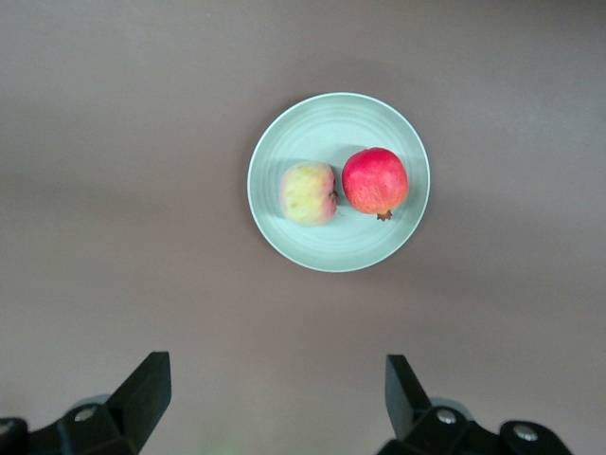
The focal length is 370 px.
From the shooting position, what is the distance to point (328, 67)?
0.43 metres

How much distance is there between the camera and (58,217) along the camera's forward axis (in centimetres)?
49.1

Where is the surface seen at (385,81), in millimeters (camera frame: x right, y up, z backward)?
(97, 177, -441)

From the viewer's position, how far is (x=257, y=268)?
518 mm

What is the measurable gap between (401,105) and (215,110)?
228 millimetres

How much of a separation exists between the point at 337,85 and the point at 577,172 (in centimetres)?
33.6

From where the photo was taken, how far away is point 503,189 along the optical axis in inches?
19.09

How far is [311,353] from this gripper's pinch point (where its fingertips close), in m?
0.42

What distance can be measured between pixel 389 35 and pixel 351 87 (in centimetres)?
7.1

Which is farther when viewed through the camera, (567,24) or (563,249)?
(563,249)

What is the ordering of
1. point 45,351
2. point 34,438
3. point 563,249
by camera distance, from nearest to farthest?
point 34,438
point 563,249
point 45,351

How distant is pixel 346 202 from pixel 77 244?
37.4 centimetres

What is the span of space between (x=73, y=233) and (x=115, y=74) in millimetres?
221

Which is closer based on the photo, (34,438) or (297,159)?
(34,438)

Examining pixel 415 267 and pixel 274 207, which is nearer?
pixel 274 207

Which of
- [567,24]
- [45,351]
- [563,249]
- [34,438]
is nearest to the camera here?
[34,438]

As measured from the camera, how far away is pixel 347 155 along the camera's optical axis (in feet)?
1.52

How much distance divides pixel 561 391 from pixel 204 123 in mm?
683

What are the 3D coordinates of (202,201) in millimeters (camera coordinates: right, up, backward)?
(-137, 37, -486)

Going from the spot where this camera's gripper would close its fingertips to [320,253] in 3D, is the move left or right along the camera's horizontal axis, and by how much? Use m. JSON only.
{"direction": "right", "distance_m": 0.031}

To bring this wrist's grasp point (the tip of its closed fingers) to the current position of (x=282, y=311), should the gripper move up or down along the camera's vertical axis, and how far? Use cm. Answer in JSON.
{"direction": "down", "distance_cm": 6.2}

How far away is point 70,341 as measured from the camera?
55.4 centimetres

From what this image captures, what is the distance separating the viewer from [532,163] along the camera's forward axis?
47.4 centimetres

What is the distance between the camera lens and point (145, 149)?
1.521 feet

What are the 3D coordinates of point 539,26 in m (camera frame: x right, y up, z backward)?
(0.272, 0.236, -0.423)

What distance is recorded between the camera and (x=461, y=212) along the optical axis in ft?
1.62

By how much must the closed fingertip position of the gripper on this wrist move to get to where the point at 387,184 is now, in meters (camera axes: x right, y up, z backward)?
(0.101, 0.109, -0.238)
